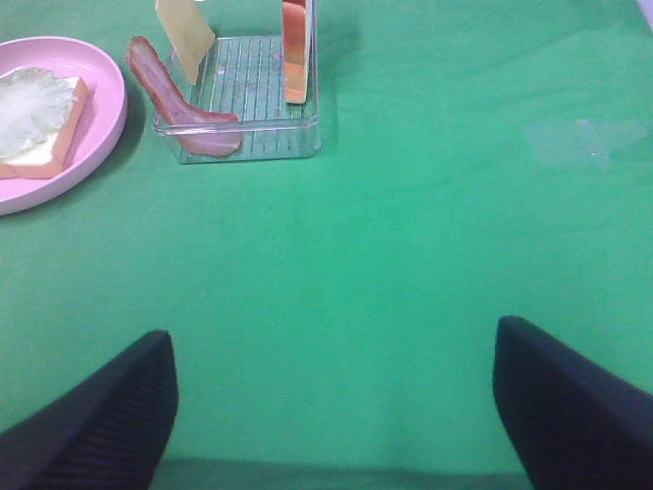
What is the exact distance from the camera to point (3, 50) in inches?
19.73

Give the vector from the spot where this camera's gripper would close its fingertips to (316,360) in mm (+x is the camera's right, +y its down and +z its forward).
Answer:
(-6, 57, 215)

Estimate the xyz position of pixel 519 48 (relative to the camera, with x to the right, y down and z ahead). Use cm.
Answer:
(18.7, -17.2, 49.8)

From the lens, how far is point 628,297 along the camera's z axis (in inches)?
13.77

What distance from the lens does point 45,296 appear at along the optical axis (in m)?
0.372

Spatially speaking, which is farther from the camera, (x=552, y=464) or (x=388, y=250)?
(x=388, y=250)

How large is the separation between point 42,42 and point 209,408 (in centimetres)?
39.8

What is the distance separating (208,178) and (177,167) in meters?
0.031

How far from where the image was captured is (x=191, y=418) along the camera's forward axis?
320mm

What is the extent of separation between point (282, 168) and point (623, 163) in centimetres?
27.6

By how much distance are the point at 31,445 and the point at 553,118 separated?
459mm

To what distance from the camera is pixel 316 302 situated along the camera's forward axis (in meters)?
0.359

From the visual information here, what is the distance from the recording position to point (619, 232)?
1.242ft

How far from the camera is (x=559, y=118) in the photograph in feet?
1.459

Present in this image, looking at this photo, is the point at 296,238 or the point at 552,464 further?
the point at 296,238

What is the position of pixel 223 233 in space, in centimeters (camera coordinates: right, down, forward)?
(-7.9, 0.6, 39.5)

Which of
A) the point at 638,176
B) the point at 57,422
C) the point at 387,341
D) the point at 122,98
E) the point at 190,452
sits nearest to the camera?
the point at 57,422

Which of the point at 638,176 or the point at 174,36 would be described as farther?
the point at 174,36

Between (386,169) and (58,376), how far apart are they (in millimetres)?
281

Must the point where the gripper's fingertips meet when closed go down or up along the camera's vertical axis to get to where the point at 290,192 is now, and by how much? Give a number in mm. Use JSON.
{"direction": "up", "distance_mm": 59}

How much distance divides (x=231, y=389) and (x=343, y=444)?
7.9 centimetres

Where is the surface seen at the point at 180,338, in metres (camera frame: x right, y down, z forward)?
(-0.099, 0.076, 0.349)

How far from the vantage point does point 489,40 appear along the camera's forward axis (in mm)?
507

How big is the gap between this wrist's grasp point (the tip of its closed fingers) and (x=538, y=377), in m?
0.046

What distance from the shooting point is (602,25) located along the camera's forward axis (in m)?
0.511

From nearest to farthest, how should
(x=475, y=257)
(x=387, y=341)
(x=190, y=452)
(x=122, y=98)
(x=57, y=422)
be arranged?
(x=57, y=422), (x=190, y=452), (x=387, y=341), (x=475, y=257), (x=122, y=98)

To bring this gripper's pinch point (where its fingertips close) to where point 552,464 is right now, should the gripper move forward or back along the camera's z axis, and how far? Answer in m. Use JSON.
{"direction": "back", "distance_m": 0.025}
